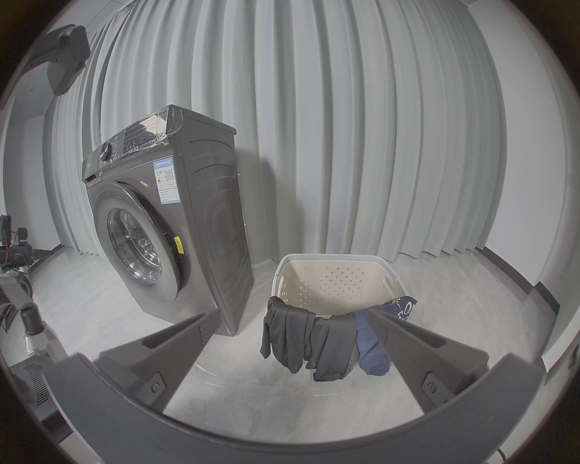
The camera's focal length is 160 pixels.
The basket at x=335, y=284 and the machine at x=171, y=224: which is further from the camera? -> the basket
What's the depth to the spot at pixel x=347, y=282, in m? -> 0.590 m
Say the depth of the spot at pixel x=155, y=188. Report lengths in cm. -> 31.7 cm
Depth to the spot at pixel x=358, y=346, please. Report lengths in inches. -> 13.0 in
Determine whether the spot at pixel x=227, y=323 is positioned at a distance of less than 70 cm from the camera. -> yes
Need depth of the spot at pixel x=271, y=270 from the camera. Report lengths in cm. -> 103.1 cm
